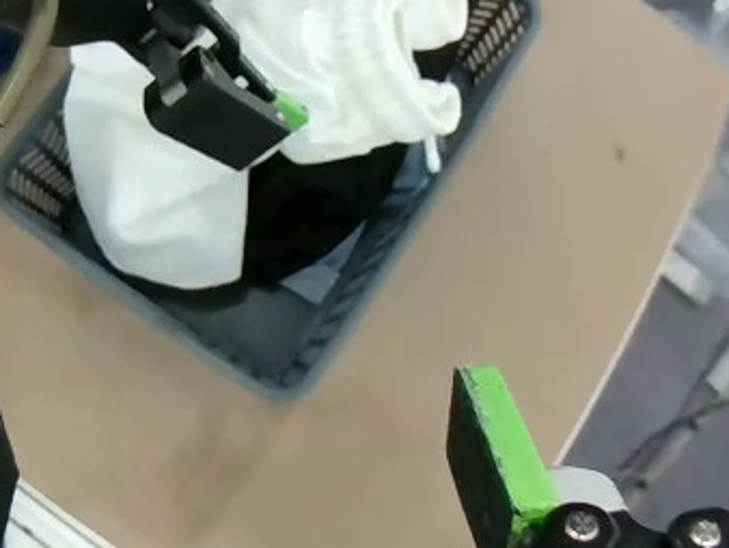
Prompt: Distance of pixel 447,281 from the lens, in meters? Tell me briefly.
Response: 0.571 meters from the camera.

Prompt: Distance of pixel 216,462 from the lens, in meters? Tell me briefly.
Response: 0.530 meters from the camera.

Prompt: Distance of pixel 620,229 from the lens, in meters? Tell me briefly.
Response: 0.596 meters from the camera.

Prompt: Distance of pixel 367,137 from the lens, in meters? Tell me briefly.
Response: 0.374 meters from the camera.

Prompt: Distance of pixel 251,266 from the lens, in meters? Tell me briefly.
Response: 0.471 meters from the camera.

